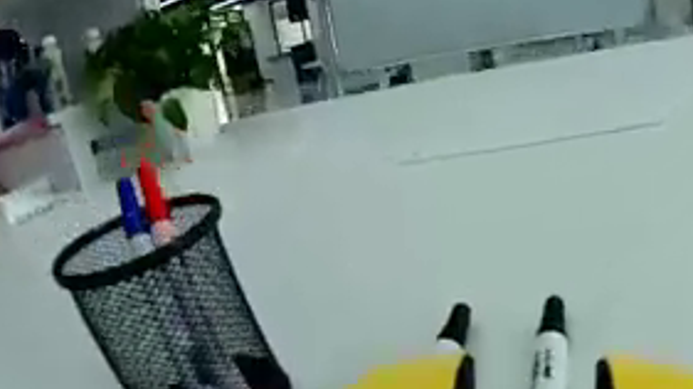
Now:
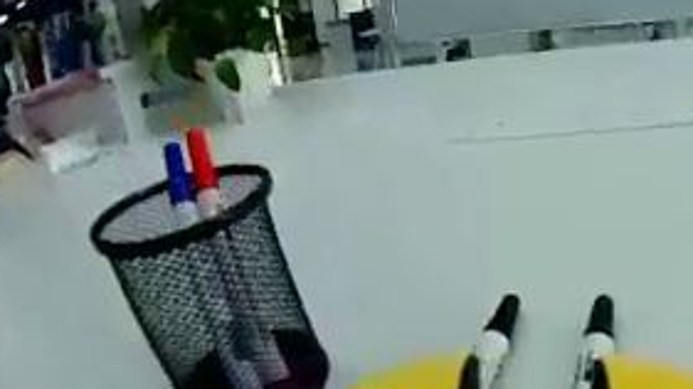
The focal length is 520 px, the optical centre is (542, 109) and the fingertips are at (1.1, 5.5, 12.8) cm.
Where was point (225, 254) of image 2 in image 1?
[181, 281]
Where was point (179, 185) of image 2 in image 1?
[133, 220]
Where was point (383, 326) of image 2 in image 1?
[339, 345]
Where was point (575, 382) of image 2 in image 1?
[534, 381]
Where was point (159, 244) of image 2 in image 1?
[118, 273]
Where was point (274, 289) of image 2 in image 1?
[232, 314]
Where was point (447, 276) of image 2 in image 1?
[399, 293]
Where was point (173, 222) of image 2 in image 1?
[129, 253]
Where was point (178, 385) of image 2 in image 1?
out of view
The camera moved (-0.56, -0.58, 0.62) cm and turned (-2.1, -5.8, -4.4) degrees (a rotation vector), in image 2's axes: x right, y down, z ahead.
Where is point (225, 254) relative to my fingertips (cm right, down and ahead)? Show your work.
Match in image 1: (181, 281)
Lens distortion: too large to triangulate
Estimated depth ≈ 15.8 cm
Right of the camera ≈ -11.5 cm
Down from the camera ≈ 5.3 cm
Offset = (right, down, depth) - fingertips = (-11.5, 5.3, 15.8) - (1.1, 5.5, 12.8) = (-12.6, -0.2, 3.0) cm
Between the fingers? no
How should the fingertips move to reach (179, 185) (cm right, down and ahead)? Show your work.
Match in image 1: (133, 220)
Lens distortion: too large to triangulate
Estimated depth ≈ 19.4 cm
Right of the camera ≈ -16.6 cm
Down from the camera ≈ 3.5 cm
Offset = (right, down, depth) - fingertips = (-16.6, 3.5, 19.4) - (1.1, 5.5, 12.8) = (-17.7, -2.0, 6.6) cm
Between the fingers? no
